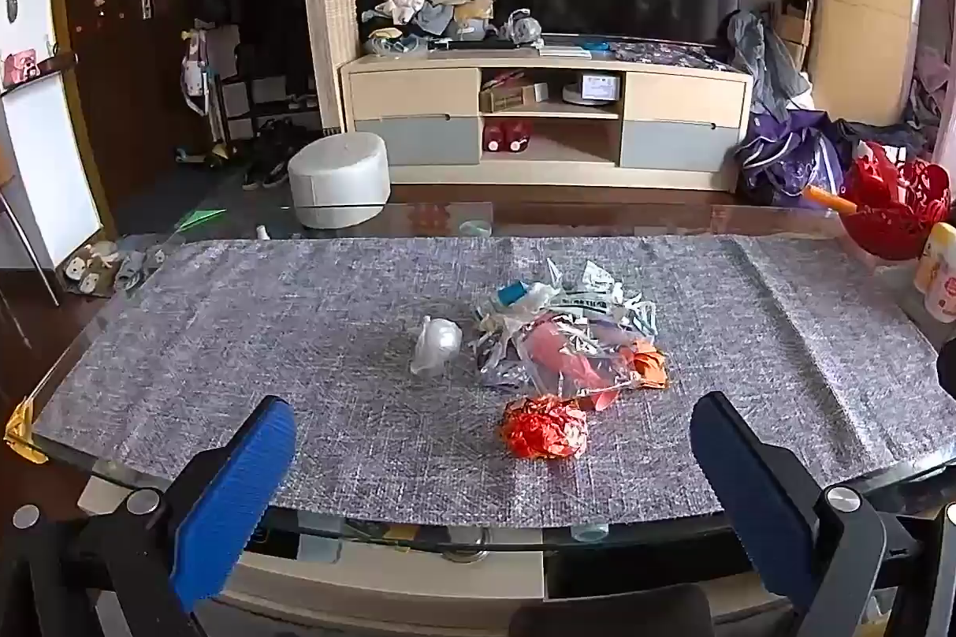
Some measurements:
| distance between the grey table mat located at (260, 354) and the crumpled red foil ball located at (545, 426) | 29.5 centimeters. |
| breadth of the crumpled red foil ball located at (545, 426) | 4.7 centimeters. |
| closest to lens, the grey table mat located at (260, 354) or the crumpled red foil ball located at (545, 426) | The crumpled red foil ball. |
